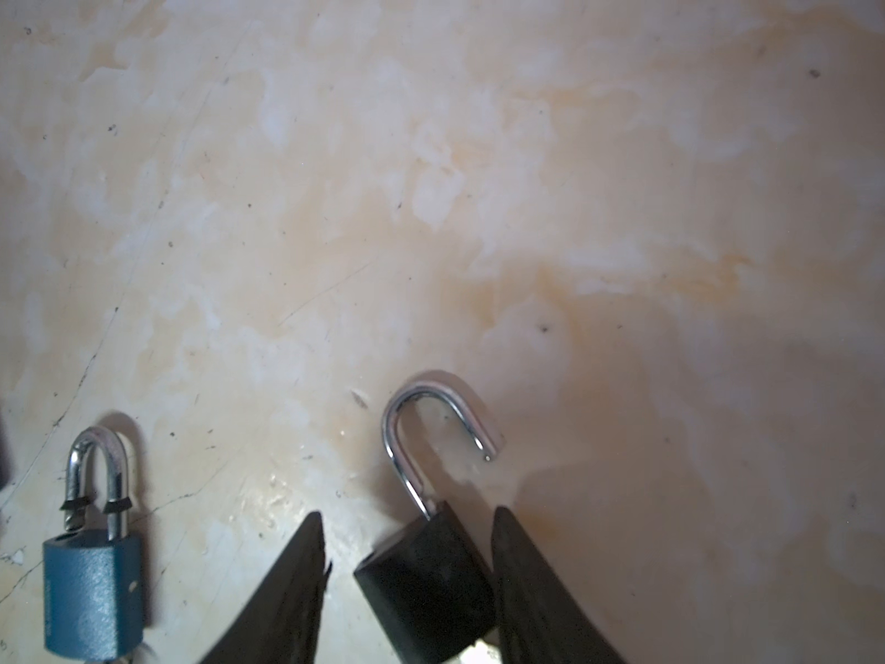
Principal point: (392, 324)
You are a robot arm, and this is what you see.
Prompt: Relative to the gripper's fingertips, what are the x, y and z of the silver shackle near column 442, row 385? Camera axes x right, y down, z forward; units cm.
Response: 1.2, -3.4, 1.3

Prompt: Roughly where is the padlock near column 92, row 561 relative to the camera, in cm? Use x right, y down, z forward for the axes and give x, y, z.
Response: -10.5, 7.5, 12.6

